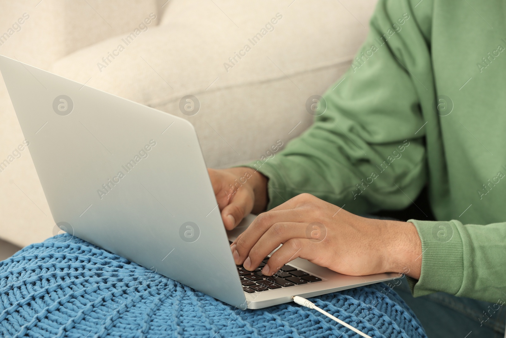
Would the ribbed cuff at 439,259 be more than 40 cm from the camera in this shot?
yes
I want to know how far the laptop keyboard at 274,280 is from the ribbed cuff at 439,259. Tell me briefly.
The laptop keyboard at 274,280 and the ribbed cuff at 439,259 are 19.6 cm apart.
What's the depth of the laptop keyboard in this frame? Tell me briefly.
The laptop keyboard has a depth from the camera of 61.2 cm.
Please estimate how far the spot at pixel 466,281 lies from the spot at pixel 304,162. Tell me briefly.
distance from the spot at pixel 466,281 to the spot at pixel 304,162 is roughly 32.4 cm
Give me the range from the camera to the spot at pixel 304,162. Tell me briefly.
The spot at pixel 304,162 is at a depth of 90.7 cm.
